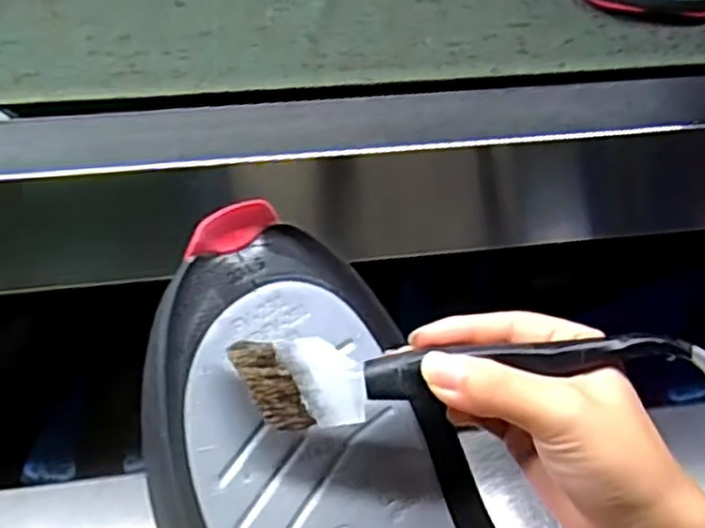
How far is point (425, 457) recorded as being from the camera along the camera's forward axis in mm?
335

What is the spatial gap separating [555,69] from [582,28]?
0.042 metres

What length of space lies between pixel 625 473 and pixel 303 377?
4.87 inches

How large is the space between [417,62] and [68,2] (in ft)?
0.683

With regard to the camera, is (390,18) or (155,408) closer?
(155,408)

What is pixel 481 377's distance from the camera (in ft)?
0.904

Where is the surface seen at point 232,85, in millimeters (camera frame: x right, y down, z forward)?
(-64, -97, 410)

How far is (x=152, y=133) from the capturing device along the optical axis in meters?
0.382

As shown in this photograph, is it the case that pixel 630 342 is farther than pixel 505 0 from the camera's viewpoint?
No

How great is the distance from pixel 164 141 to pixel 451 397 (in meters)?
0.196

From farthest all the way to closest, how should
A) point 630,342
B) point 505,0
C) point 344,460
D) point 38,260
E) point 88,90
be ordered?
point 38,260
point 505,0
point 88,90
point 344,460
point 630,342

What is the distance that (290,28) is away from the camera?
434 mm

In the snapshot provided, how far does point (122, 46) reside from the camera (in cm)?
42.7

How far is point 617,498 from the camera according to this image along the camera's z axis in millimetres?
265

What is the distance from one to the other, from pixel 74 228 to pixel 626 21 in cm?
50.4

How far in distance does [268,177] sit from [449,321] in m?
0.527

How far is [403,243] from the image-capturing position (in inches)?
32.70

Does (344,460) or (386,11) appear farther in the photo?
(386,11)

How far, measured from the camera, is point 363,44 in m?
0.427

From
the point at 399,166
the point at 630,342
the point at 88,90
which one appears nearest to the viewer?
the point at 630,342

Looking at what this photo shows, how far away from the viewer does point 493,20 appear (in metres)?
0.438

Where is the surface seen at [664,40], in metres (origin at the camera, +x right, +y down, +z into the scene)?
(0.184, -0.132, 0.422)

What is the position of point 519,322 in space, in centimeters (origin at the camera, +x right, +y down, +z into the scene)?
(6.8, 2.3, 30.3)
